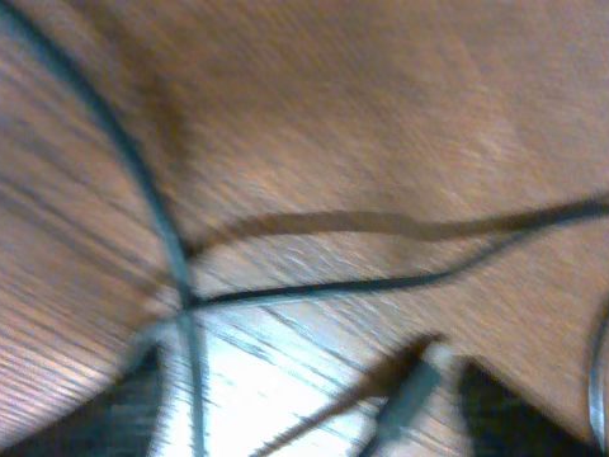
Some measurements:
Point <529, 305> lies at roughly 5.0 in from the camera.
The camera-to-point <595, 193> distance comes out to 4.7 in.
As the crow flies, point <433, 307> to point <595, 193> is 2.4 in.
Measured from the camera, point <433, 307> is 4.6 in away.
